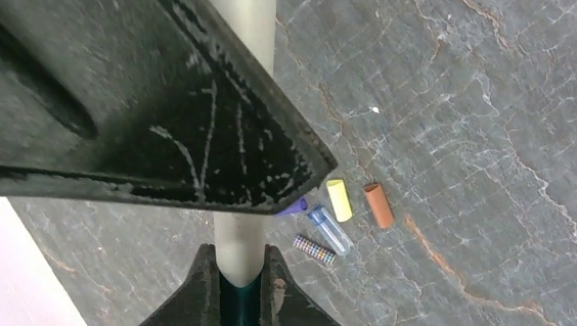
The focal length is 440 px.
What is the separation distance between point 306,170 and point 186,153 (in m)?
0.020

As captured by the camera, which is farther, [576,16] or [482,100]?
[482,100]

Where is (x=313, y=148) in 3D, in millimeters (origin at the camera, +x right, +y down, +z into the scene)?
(4, -2, 72)

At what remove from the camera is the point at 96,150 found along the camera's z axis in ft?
0.208

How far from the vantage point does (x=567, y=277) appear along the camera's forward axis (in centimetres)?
28.7

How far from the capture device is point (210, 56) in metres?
0.062

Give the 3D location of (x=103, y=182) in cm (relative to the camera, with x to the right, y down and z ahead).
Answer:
(-2.8, 0.3, 6.5)

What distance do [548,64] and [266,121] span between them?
0.231 meters

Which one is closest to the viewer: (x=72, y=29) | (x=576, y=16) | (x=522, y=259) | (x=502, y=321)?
(x=72, y=29)

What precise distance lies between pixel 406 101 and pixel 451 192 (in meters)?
0.067

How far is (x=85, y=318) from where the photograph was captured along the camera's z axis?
0.628 m

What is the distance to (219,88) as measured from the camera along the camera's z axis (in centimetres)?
6.4

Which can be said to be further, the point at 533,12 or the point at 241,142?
the point at 533,12

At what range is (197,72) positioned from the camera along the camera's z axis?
62 mm

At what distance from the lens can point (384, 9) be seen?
0.270 m

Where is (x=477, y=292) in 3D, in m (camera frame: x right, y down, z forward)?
(0.133, 0.093, 0.319)

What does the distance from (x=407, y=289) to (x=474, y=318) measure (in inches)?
1.96

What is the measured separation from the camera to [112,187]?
0.215ft

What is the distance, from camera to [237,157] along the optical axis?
6.9 cm

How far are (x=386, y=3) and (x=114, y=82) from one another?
23.7 centimetres

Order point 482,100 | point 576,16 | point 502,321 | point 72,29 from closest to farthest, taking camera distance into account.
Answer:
1. point 72,29
2. point 576,16
3. point 482,100
4. point 502,321

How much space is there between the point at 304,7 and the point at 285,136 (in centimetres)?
24.1

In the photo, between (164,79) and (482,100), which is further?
(482,100)
